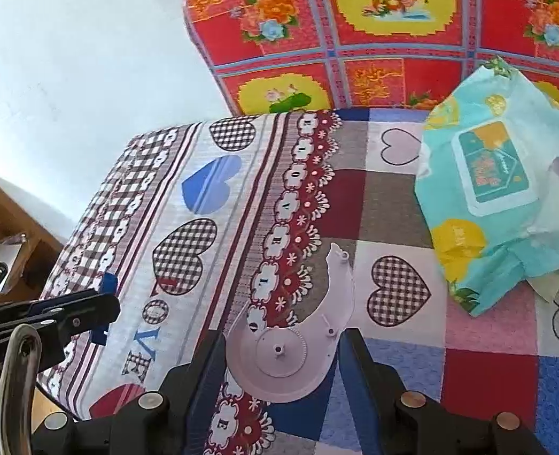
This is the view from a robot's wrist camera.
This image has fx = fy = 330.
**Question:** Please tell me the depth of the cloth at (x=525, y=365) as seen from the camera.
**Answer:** Around 166 millimeters

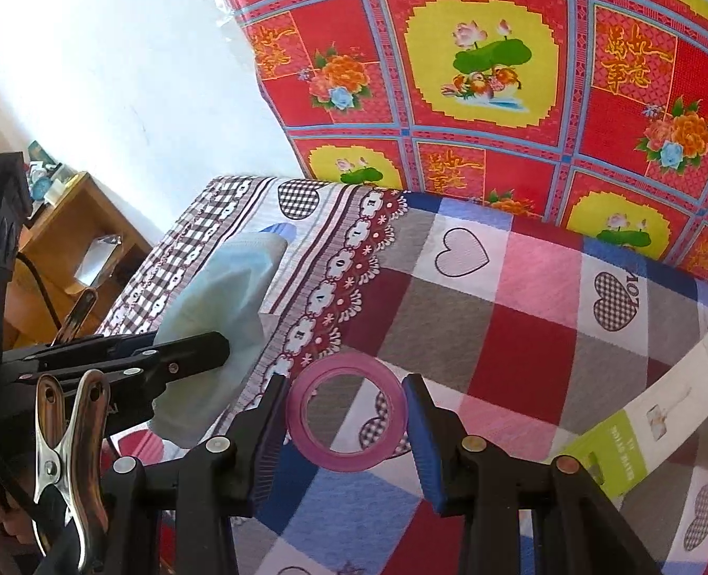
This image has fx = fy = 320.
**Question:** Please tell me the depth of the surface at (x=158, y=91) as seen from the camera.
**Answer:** Around 355 millimeters

